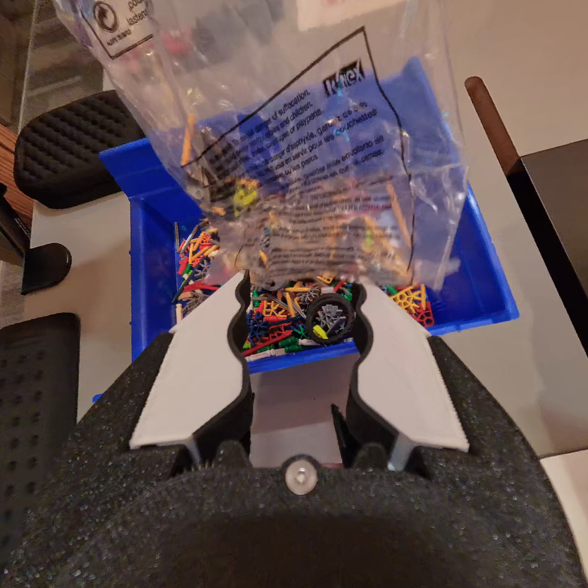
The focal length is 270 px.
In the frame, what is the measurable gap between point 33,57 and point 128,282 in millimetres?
3072

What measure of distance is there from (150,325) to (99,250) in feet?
0.55

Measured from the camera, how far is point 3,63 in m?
2.11

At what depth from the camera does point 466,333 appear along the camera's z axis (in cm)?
24.6

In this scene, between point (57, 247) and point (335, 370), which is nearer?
point (335, 370)

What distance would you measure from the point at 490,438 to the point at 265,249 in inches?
4.37

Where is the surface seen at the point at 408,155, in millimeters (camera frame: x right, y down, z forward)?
(45, -53, 105)

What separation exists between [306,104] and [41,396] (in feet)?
1.24

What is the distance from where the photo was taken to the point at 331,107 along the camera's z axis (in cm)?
10.2

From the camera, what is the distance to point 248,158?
0.12m

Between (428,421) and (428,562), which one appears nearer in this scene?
(428,562)

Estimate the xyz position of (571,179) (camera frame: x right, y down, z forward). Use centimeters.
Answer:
(27.6, -11.3, 26.3)

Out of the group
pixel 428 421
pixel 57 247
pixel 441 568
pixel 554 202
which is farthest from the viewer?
pixel 57 247

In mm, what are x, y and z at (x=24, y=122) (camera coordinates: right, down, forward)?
(-1843, -1169, 1986)

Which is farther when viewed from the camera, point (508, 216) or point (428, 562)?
point (508, 216)

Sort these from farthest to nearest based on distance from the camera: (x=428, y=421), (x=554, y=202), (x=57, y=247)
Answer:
1. (x=57, y=247)
2. (x=554, y=202)
3. (x=428, y=421)

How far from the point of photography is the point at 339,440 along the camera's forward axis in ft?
0.79

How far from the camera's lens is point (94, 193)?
374 mm

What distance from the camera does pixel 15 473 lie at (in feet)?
0.91

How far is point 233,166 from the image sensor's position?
122mm

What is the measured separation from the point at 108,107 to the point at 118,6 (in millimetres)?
345

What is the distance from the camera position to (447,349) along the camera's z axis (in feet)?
0.28

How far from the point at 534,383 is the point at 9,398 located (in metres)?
0.52
